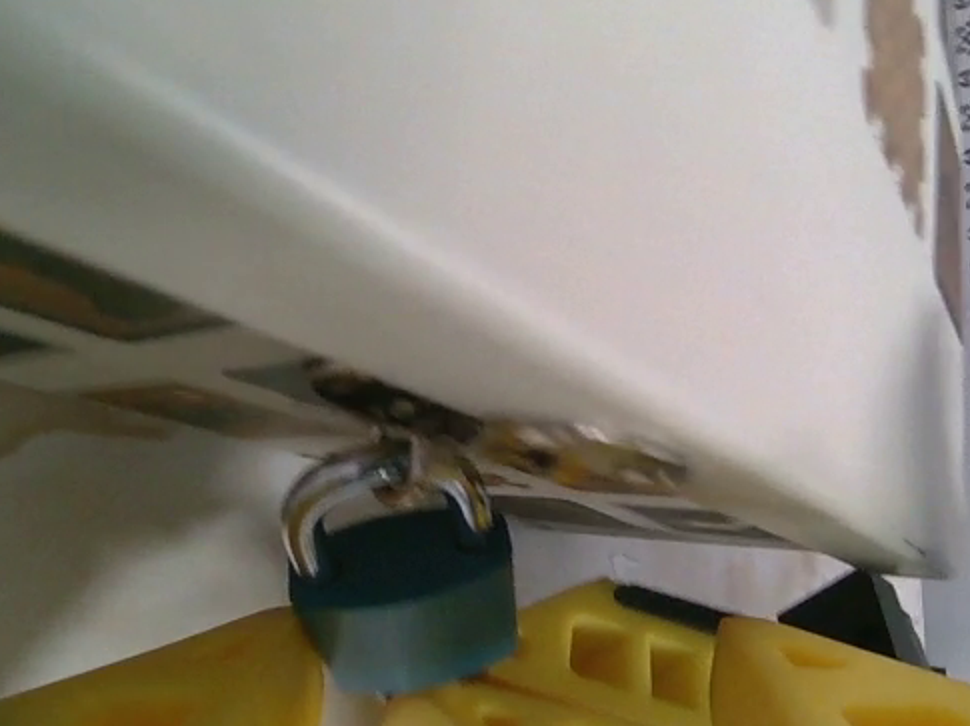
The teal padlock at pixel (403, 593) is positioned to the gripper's left.
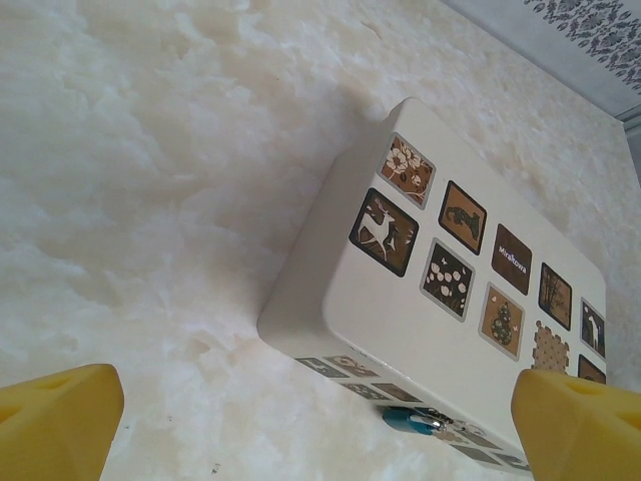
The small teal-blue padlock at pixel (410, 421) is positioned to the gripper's right.
